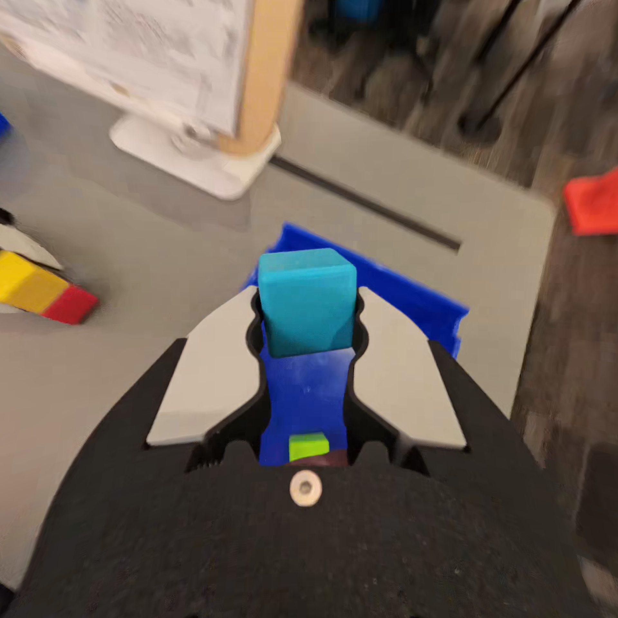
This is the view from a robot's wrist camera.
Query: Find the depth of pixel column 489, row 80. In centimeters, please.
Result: 158.8 centimeters
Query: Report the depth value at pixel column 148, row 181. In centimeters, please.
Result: 38.7 centimeters
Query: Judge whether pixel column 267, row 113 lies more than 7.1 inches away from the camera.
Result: Yes
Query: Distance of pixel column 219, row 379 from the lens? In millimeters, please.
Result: 76 millimeters
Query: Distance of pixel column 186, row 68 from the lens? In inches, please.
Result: 9.4 inches
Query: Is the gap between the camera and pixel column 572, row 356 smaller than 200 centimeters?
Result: Yes
